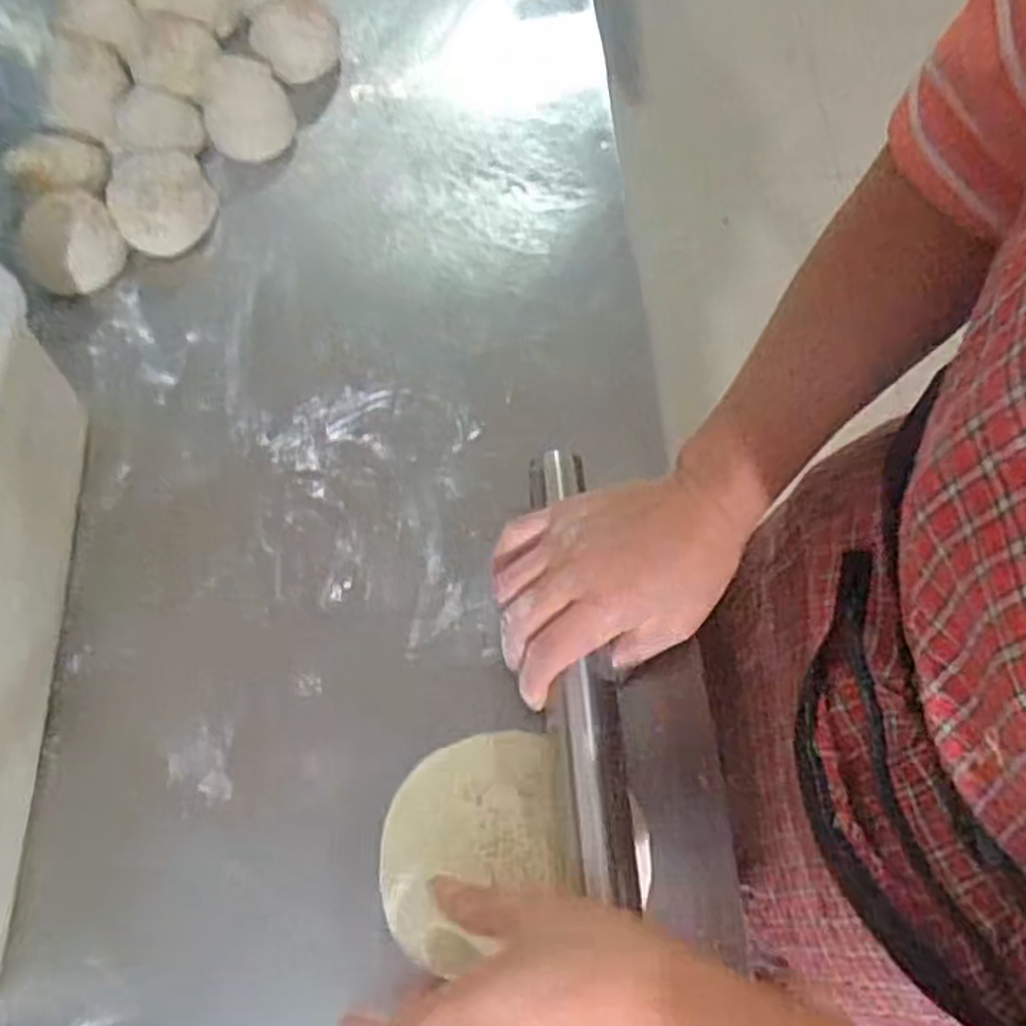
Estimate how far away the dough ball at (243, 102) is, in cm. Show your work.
Endpoints: (249, 57), (249, 164)
True span ≈ 7.4 cm
Apparent span = 164 − 57 = 107 px
Focal length ≈ 850 px
Depth = focal length × true span / apparent span = 850 × 7.4 / 107 = 58.8 cm
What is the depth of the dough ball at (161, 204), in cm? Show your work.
Endpoints: (106, 204), (218, 204)
True span ≈ 7.4 cm
Apparent span = 218 − 106 = 112 px
Depth = focal length × true span / apparent span = 850 × 7.4 / 112 = 56.2 cm
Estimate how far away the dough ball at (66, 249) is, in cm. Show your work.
Endpoints: (17, 246), (127, 246)
True span ≈ 6.9 cm
Apparent span = 127 − 17 = 110 px
Depth = focal length × true span / apparent span = 850 × 6.9 / 110 = 53.3 cm
